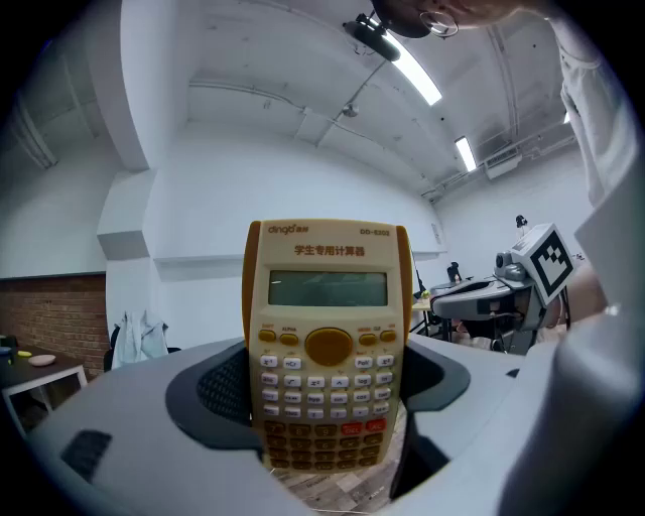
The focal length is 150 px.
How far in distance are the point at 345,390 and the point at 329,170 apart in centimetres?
222.2

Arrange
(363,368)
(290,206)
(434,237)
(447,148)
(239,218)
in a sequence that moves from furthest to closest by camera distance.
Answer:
(434,237) → (447,148) → (290,206) → (239,218) → (363,368)

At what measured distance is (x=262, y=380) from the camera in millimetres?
61

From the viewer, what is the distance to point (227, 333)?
100.3cm

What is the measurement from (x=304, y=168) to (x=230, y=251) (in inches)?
51.35

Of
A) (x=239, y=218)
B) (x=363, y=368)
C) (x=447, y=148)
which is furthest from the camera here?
(x=447, y=148)

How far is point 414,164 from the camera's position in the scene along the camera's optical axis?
2715mm

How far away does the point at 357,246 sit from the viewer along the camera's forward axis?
0.075 metres

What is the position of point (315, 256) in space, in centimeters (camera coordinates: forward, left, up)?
(7.5, 0.4, 0.0)

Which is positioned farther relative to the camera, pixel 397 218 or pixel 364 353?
pixel 397 218

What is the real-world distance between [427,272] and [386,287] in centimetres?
336.1

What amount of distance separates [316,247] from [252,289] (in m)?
0.039

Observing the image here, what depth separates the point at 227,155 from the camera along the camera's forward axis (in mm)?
1214

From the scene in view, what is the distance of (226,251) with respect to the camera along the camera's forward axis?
40.50 inches

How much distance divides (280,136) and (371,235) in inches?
90.28

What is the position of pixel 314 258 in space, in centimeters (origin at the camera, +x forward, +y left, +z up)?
(7.5, 0.4, -0.1)

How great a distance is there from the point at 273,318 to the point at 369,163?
10.285 feet

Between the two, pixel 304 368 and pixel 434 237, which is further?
pixel 434 237

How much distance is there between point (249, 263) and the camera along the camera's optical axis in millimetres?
73

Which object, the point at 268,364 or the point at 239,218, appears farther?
the point at 239,218

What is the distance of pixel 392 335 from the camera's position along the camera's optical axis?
65 mm

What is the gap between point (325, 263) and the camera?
0.074 meters

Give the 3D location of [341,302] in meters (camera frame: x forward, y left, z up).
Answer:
(0.072, -0.009, -0.022)
